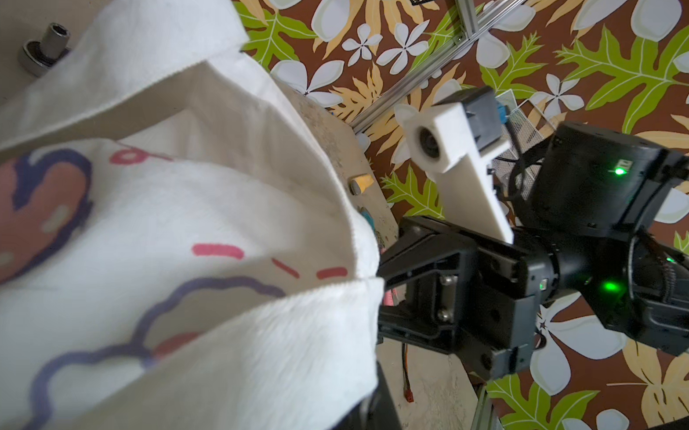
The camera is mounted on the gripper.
Depth to the surface at (x=445, y=225), please. Its depth is about 0.193 m.
Work out how far the surface at (x=459, y=105) is from the camera's viewpoint. I'd say 0.149 m.
Please compute the straight-line distance between the surface at (x=459, y=105) and the surface at (x=445, y=225). They're about 0.075 m apart.
